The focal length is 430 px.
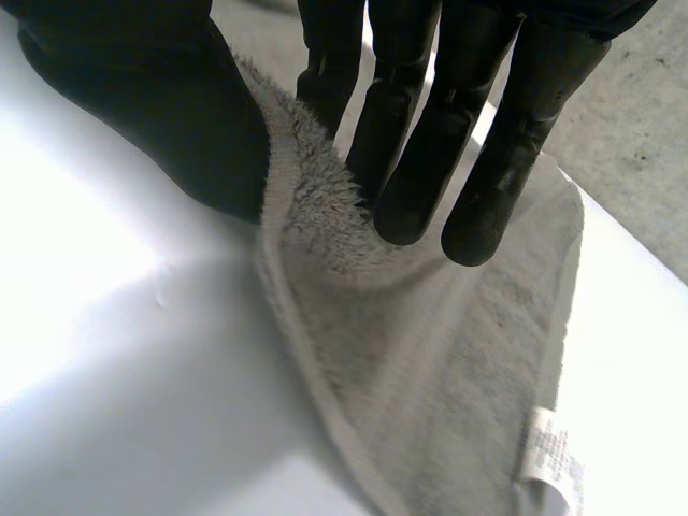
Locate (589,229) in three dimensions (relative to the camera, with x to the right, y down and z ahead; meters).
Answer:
(0.315, -0.032, 0.531)

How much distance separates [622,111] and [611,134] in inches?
1.25

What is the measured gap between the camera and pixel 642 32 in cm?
52.6

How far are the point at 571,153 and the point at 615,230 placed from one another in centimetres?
12.9

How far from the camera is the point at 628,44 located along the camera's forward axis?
0.538 m

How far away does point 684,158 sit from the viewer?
52.9 cm

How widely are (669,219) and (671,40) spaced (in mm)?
221

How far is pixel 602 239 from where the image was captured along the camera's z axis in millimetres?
529

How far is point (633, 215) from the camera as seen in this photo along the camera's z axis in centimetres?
57.8

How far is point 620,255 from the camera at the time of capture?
52.6 cm

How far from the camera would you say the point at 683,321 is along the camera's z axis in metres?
0.495

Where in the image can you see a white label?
(549, 452)

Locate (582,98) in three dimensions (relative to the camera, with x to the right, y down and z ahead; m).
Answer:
(0.337, -0.217, 0.584)

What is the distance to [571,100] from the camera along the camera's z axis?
59.3 cm

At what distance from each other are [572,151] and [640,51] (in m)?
0.140
